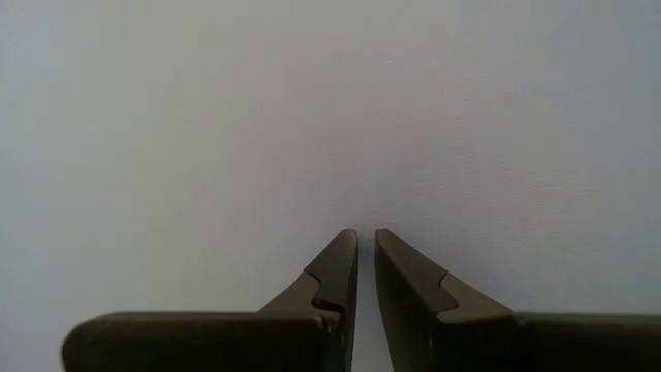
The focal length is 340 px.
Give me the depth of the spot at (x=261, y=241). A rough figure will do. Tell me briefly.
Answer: I'd estimate 13 cm.
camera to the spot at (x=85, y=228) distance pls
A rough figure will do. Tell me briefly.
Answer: It's roughly 15 cm from the lens.
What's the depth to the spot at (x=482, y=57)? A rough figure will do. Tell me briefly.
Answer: About 11 cm.
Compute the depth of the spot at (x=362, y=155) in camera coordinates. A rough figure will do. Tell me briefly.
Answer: It's about 12 cm away.
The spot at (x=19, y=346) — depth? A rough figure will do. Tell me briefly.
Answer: 16 cm from the camera.
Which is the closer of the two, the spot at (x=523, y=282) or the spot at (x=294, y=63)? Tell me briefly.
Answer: The spot at (x=523, y=282) is closer to the camera.
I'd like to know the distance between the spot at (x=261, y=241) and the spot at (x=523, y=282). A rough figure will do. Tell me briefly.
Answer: About 9 cm apart.
